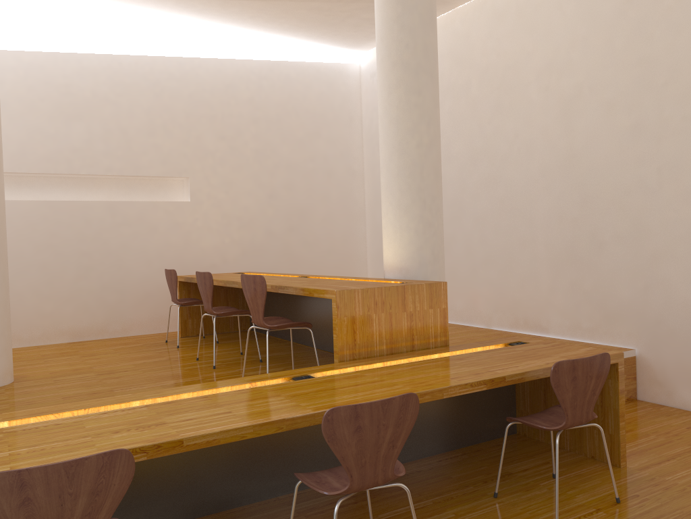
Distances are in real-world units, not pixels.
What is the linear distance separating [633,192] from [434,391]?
9.14 feet

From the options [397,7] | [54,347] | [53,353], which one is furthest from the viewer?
[54,347]

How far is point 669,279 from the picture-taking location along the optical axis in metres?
4.20

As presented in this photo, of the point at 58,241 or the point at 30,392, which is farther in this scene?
the point at 58,241

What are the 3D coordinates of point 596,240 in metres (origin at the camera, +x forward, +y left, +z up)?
(4.69, -1.97, 0.15)

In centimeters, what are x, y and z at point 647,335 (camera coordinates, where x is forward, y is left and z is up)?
(436, -220, -55)

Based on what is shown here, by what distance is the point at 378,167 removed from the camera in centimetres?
729

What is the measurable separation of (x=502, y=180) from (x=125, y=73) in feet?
12.8

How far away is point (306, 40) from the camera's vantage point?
22.6 ft

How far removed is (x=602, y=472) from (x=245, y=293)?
223 centimetres

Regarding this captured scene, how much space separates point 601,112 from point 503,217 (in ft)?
4.24

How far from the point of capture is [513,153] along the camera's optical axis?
540 cm

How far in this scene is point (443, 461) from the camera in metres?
3.33

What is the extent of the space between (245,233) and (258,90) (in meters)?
1.64

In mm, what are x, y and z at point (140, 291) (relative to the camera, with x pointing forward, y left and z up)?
(6186, 2117, -331)

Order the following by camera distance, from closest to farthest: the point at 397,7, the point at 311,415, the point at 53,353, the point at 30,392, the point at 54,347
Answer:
the point at 311,415, the point at 30,392, the point at 397,7, the point at 53,353, the point at 54,347

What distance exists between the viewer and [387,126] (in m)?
4.06

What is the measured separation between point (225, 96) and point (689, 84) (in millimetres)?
4534

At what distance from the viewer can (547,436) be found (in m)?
3.55

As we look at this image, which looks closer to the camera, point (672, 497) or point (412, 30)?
point (672, 497)

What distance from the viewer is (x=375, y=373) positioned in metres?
2.85

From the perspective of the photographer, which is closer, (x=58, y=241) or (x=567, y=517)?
(x=567, y=517)

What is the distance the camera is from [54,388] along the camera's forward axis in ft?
12.5
